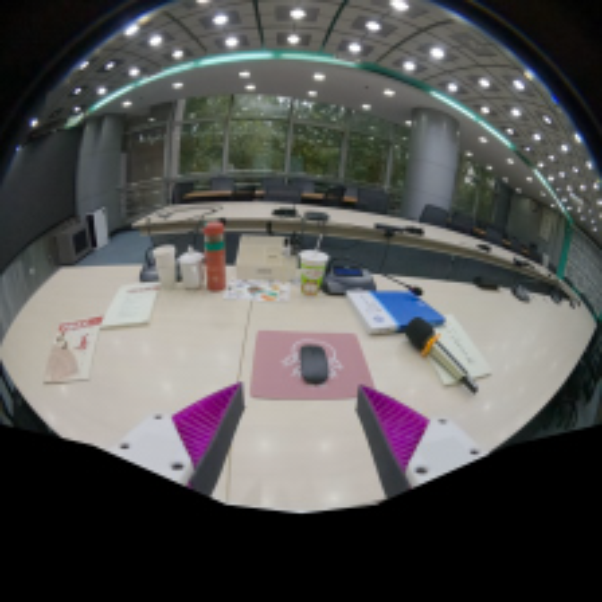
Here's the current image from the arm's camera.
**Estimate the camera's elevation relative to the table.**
It's 38.6 cm up.

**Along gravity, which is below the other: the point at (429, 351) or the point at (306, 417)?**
The point at (306, 417) is lower.

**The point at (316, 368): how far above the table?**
It's 1.5 cm up.

